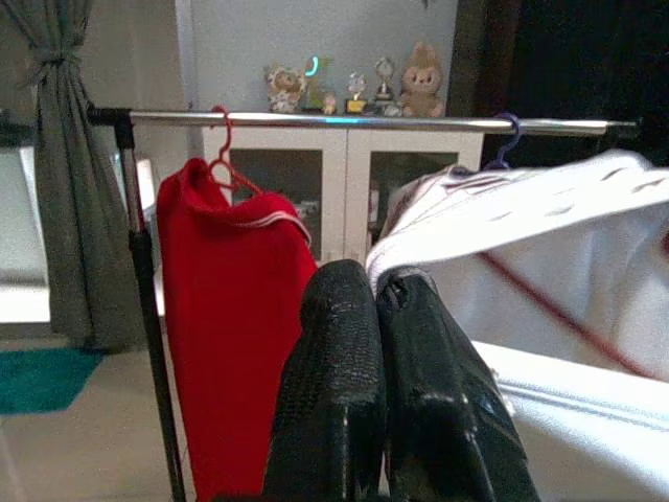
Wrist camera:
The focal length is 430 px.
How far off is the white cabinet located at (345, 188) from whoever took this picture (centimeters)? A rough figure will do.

106

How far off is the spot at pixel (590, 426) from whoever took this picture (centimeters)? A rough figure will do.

8

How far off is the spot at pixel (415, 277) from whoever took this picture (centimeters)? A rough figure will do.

8

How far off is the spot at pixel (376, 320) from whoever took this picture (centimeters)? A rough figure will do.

7

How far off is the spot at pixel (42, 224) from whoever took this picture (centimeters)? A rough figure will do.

117

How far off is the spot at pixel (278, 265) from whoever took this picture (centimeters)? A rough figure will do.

53

